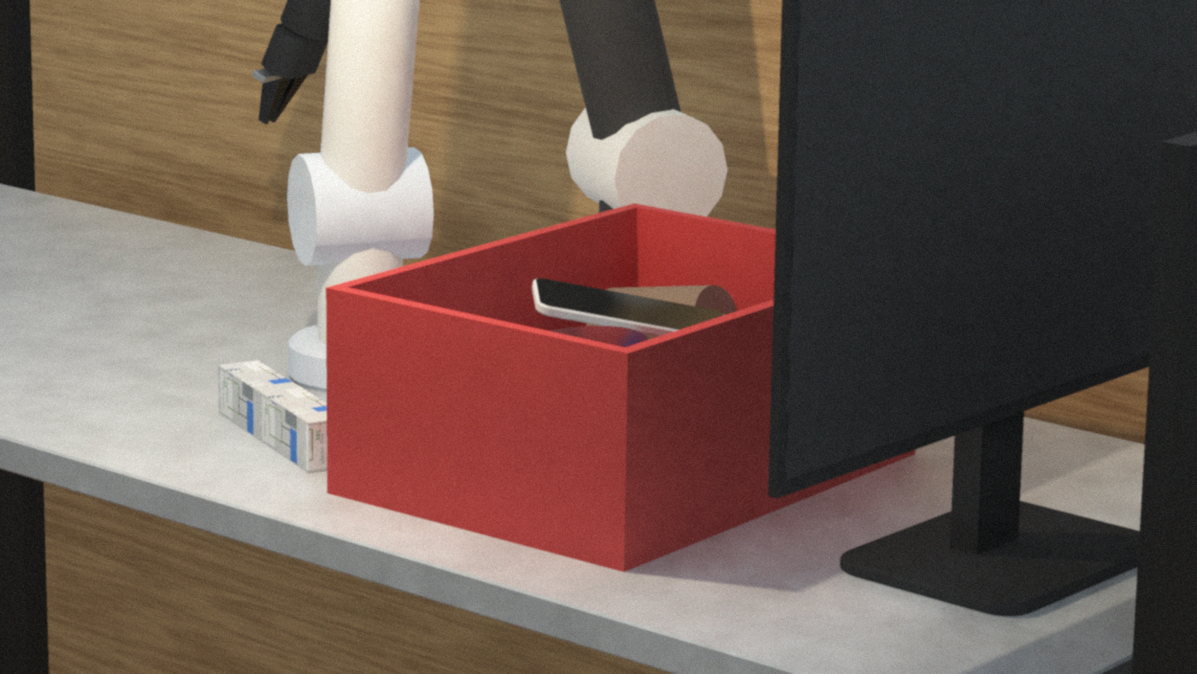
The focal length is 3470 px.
Input: Work out how far the box at [275, 412] is from the camera's viewpoint.
Output: 288 cm
Input: What is the direct line distance between the monitor at [967, 260] and the box at [275, 412]?
Output: 66 cm
Input: distance from pixel [285, 494] to the phone at [616, 308]?
Output: 30 cm
Input: Can you estimate how far pixel [622, 186] is from pixel [585, 555]?
Output: 55 cm
